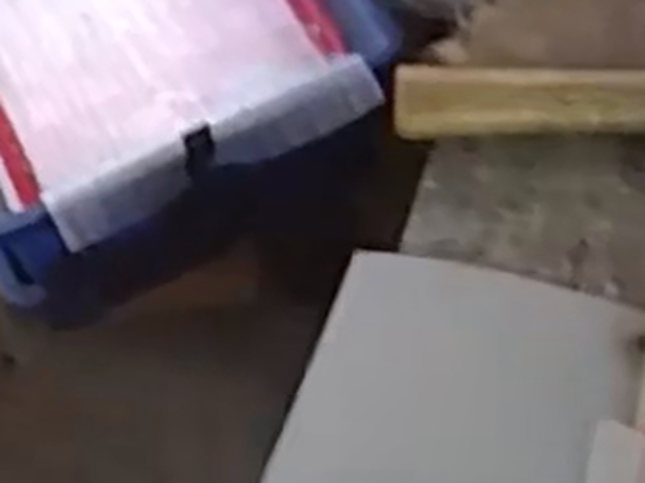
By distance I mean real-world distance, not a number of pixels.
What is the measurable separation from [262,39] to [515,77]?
558mm

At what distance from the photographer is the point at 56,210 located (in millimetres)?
836

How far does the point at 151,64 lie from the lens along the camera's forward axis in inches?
38.98

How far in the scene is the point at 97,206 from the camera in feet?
2.760

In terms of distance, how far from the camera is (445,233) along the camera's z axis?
1.406 feet

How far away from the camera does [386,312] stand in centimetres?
40.7

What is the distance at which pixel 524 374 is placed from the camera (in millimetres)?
387

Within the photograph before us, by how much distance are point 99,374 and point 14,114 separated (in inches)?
9.36

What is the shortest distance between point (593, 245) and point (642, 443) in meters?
0.074

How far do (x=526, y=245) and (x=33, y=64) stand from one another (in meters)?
0.664

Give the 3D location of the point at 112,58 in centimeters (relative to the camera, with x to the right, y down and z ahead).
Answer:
(-14.8, -12.9, 99.9)

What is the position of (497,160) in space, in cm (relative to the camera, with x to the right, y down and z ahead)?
(5.5, -2.5, 44.4)

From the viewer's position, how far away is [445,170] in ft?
1.449

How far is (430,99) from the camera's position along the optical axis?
440 mm

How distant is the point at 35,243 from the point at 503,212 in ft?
1.519

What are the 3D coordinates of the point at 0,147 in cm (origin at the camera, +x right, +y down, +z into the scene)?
(-22.2, -6.5, 98.3)

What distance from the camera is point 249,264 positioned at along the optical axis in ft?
3.593
